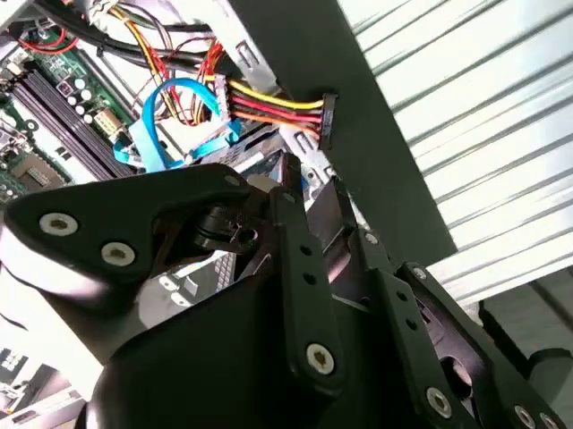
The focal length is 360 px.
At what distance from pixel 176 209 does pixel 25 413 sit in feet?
1.09

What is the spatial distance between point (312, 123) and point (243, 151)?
0.266 ft

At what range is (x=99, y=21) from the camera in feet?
0.80

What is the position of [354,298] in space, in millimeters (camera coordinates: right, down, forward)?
(21, 25, 106)

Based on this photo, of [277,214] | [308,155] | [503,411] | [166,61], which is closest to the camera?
[503,411]

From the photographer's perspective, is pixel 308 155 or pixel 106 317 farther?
pixel 308 155

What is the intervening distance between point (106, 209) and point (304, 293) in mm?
47

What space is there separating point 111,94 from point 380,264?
0.970 feet

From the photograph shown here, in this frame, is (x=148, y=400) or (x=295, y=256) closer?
(x=148, y=400)

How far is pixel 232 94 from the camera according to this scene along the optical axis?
0.16 m

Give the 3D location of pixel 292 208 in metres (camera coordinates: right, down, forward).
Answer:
(0.002, -0.001, 0.112)

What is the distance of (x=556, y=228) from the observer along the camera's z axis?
0.40 m

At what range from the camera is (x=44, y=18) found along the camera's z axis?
0.852 ft

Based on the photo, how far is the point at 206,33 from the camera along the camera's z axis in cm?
28.8

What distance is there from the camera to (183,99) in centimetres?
26.9

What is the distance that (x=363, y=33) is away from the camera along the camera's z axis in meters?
0.30

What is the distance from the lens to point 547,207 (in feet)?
1.28

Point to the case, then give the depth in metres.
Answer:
(359, 88), 0.155 metres
